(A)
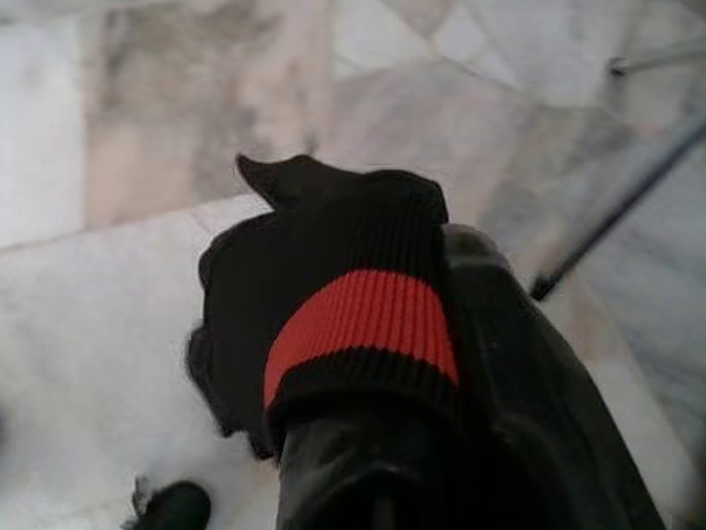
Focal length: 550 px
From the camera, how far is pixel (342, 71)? I'd estimate 80cm.
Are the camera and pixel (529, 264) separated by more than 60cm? Yep.
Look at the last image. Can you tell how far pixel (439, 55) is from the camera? About 84cm.
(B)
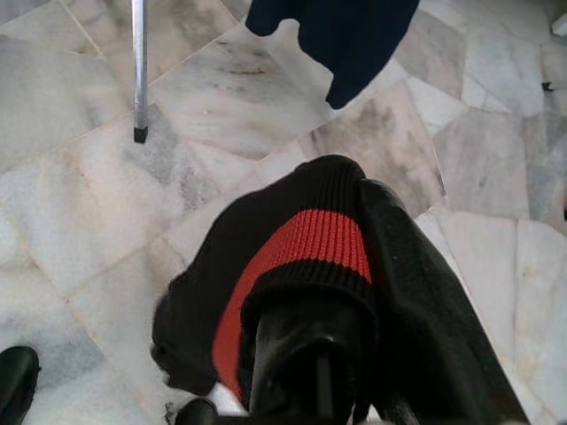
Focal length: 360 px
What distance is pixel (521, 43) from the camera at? Somewhere near 108cm.
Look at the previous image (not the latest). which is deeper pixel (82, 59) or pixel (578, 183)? Probably pixel (578, 183).
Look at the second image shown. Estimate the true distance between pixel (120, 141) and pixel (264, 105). Around 32cm, point to point.
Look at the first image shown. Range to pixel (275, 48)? Roughly 78cm.
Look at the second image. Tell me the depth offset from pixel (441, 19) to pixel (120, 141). Just about -32cm.
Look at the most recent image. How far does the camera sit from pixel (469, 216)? Somewhere near 86cm.
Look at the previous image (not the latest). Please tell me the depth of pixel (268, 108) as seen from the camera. It's roughly 75cm from the lens.
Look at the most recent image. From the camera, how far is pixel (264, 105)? It's 83cm away.
